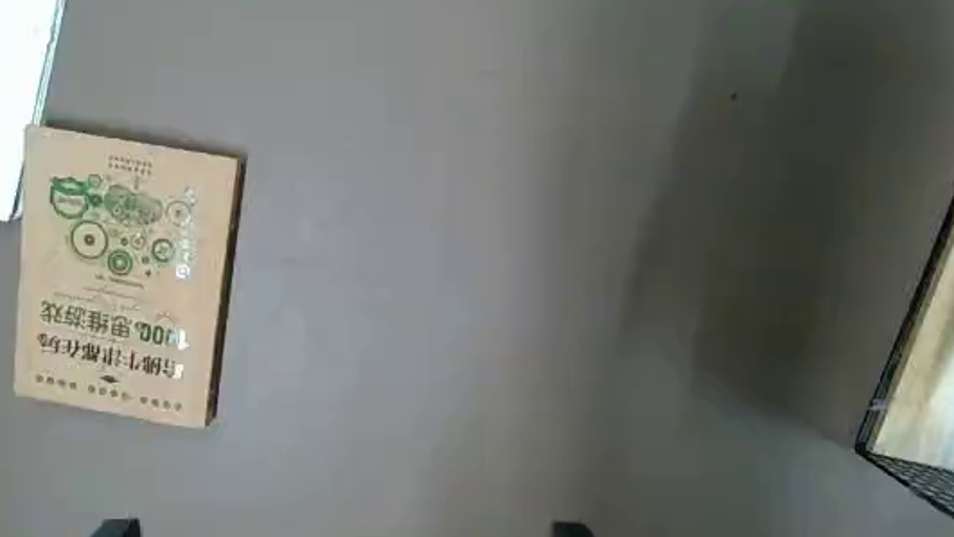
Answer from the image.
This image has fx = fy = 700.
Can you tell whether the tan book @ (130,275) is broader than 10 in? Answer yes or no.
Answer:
no
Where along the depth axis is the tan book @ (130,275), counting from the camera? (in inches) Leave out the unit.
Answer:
22.4
